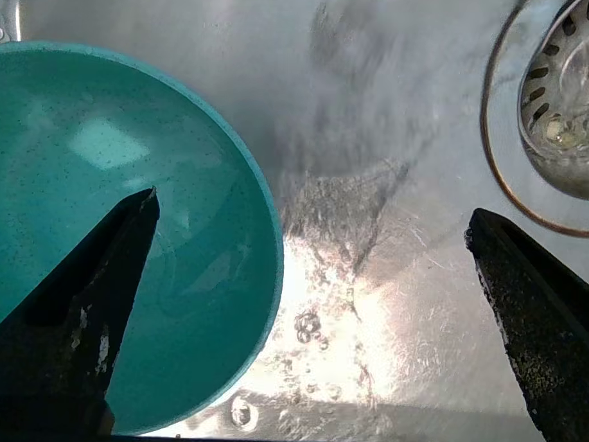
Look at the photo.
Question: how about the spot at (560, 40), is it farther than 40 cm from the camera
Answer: No

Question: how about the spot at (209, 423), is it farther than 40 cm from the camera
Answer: No

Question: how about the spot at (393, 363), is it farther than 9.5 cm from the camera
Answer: Yes

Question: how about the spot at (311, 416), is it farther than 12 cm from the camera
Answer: Yes

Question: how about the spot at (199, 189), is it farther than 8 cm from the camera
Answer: Yes

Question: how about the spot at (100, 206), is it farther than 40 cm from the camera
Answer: No

